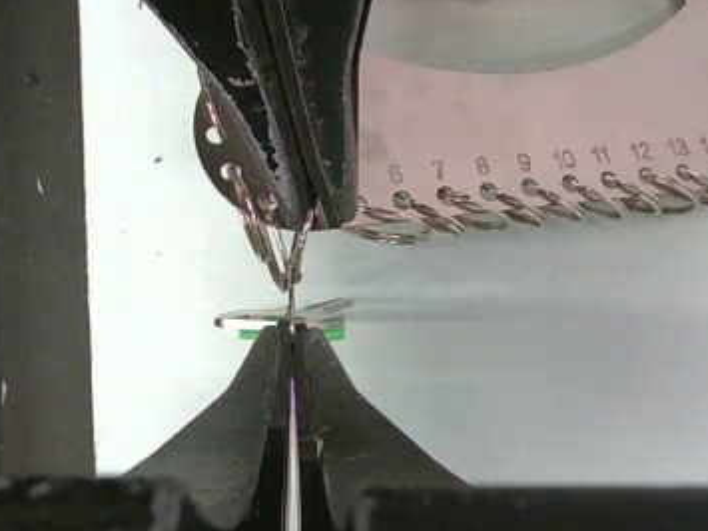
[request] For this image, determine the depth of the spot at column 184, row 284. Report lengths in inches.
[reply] 8.3 inches
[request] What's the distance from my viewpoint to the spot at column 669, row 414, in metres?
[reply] 0.212 metres
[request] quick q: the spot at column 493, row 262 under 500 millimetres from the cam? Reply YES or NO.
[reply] YES
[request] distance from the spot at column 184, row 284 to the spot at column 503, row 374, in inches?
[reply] 3.5 inches
